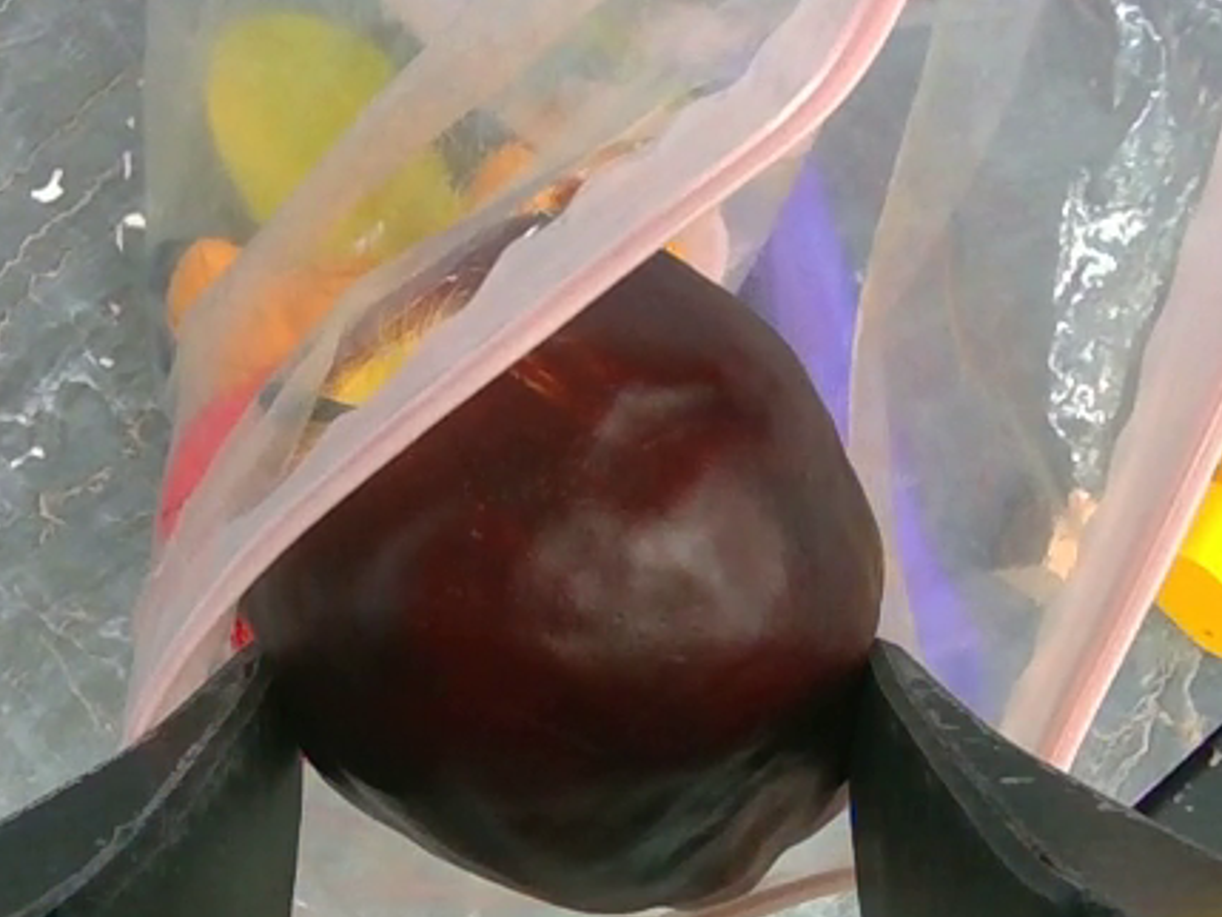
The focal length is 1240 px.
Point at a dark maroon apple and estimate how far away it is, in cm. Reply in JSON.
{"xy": [562, 622], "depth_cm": 11.5}
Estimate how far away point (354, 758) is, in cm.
12.5
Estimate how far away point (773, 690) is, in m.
0.124
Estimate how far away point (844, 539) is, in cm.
13.2
